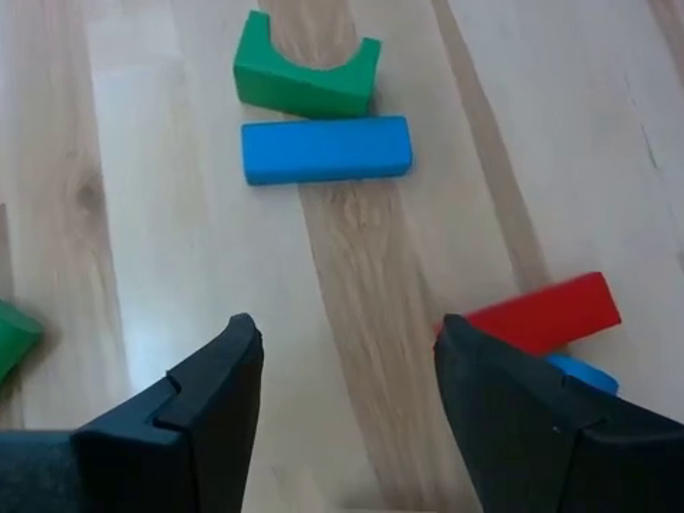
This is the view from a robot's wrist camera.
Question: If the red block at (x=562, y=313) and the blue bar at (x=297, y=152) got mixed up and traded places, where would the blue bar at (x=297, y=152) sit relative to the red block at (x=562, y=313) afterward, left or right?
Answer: Right

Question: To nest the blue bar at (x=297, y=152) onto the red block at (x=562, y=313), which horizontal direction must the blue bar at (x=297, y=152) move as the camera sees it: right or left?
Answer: Right

